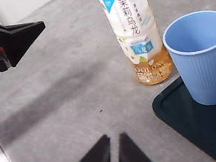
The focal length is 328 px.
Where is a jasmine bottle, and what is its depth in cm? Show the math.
Location: (133, 30)
Endpoints: (111, 25), (151, 10)
Span in pixels = √((151 − 111)² + (25 − 10)²) = 43 px
Actual span ≈ 5.7 cm
Depth = focal length × actual span / span in pixels = 328 × 5.7 / 43 = 43.5 cm
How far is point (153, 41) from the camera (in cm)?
45.4
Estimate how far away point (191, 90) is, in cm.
43.6
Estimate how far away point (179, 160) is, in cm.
40.1
